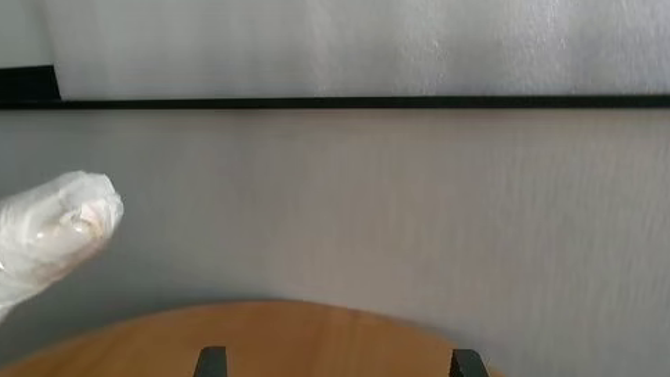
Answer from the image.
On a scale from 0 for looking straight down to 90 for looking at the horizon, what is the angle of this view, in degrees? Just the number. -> 73
